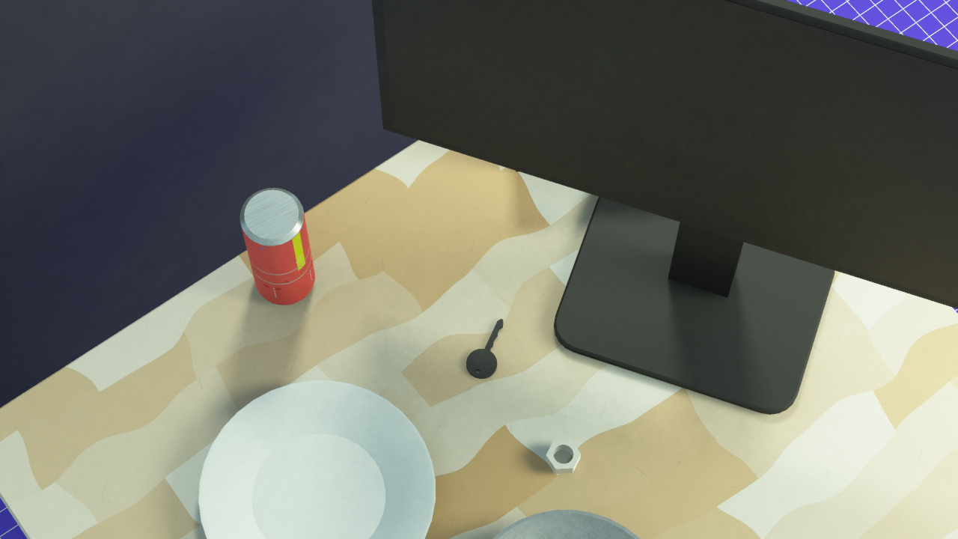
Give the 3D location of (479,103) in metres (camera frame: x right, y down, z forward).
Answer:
(0.000, -0.130, 1.598)

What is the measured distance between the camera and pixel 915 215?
1.52 m

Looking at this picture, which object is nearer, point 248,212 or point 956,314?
point 248,212

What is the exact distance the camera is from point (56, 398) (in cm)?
175.6

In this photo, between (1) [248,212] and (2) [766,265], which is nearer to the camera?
(1) [248,212]

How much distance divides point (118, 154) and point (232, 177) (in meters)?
0.23

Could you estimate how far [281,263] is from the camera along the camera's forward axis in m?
1.71

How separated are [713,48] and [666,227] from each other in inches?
16.58

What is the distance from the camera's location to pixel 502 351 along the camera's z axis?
177.4 cm

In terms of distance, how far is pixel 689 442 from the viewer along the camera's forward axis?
68.53 inches

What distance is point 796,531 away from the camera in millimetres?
1709

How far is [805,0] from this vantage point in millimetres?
2871

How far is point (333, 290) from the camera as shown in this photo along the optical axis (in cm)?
179.8

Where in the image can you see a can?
(278, 245)

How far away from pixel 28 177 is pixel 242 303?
41.4 centimetres

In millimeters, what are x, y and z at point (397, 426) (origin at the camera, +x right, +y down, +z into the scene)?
(-69, 133, 1728)

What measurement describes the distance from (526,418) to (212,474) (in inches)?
10.69

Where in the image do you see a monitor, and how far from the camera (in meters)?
(702, 154), 1.548 meters
